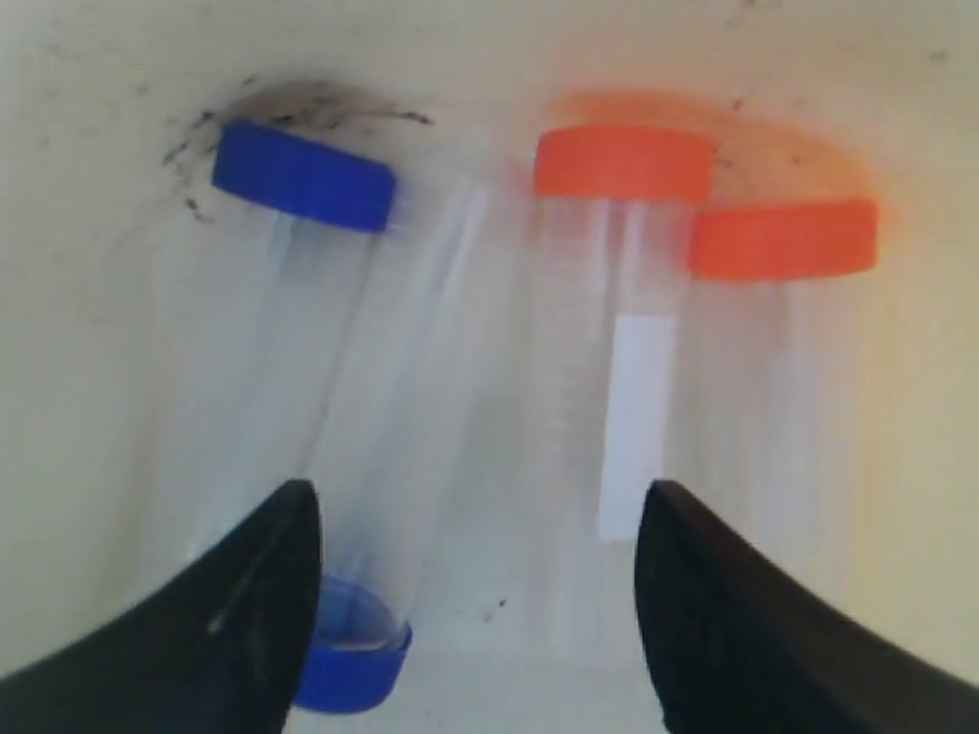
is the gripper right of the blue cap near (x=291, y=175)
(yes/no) Yes.
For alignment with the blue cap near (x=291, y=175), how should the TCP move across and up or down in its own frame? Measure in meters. Move 0.036 meters to the left and 0.050 meters up.
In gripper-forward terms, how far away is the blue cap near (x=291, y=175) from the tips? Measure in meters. Approx. 0.044 meters.
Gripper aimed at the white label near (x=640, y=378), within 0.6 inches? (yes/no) No.
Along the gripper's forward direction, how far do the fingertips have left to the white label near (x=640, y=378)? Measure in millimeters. That'd be 53 millimeters.
